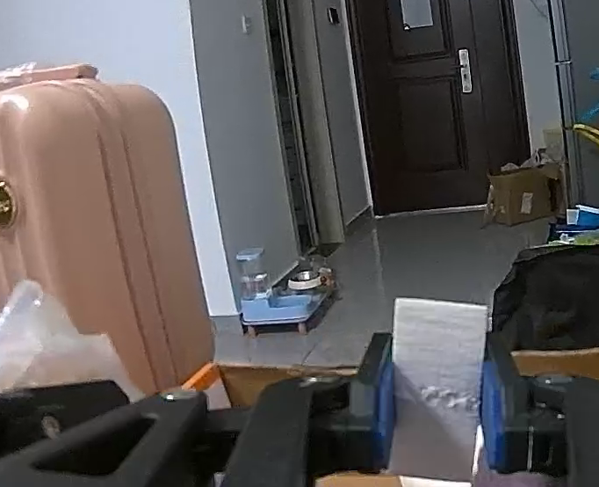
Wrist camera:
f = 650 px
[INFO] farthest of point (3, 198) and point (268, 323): Point (268, 323)
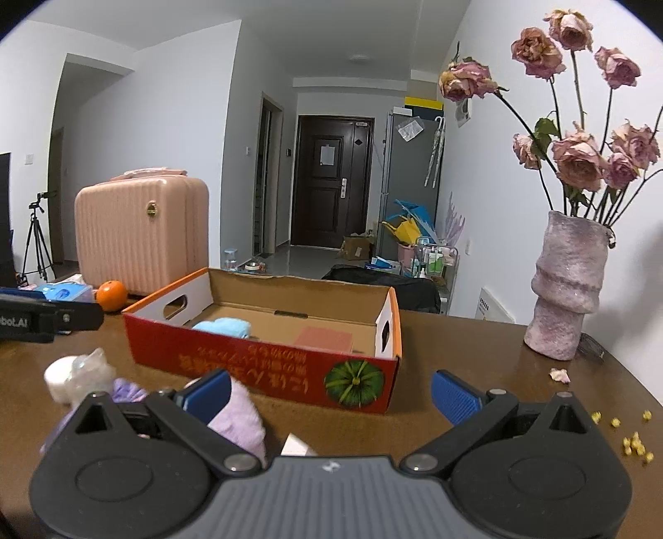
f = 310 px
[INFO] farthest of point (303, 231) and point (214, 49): Point (303, 231)
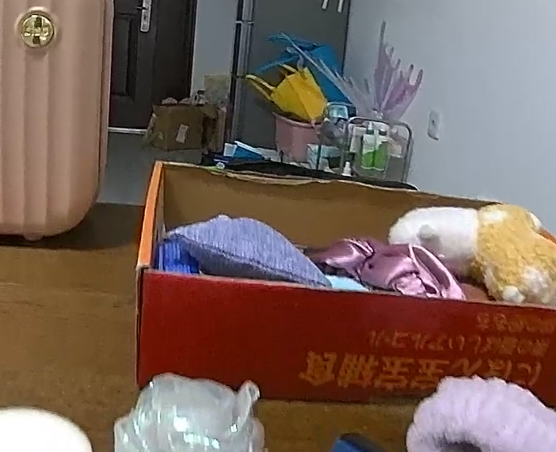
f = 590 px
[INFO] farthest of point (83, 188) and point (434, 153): Point (434, 153)
